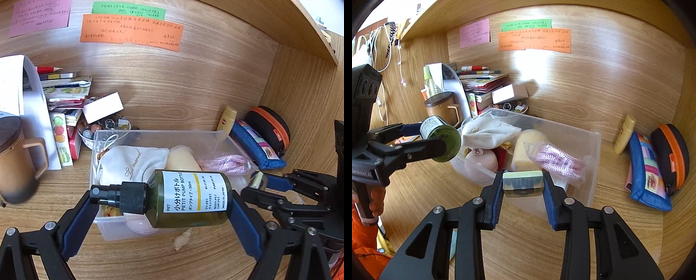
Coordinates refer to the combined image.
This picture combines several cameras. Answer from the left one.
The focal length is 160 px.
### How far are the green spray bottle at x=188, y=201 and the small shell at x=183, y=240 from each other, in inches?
Just about 5.5 inches.

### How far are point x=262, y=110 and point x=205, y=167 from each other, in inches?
Just about 11.7 inches.

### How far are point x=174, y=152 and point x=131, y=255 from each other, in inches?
Just about 6.6 inches.

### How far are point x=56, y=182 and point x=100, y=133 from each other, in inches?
Just about 4.8 inches.

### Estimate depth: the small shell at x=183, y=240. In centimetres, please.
Somewhere near 18.7 centimetres.

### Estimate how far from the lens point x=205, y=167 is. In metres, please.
0.250 metres, roughly.

